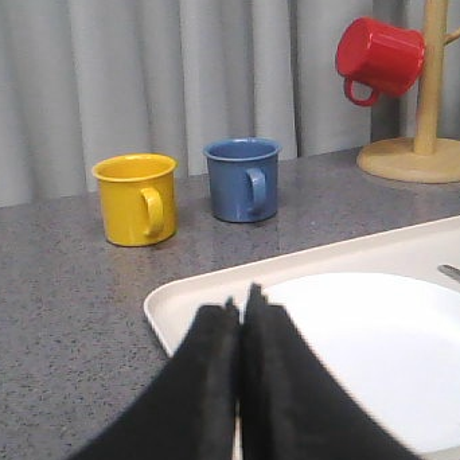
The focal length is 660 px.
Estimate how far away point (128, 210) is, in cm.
58.9
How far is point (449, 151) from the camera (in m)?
0.801
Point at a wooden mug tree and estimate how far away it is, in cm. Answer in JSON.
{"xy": [435, 43], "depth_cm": 73.5}
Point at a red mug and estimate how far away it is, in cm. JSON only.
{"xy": [378, 58], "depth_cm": 69.0}
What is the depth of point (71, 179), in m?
0.761
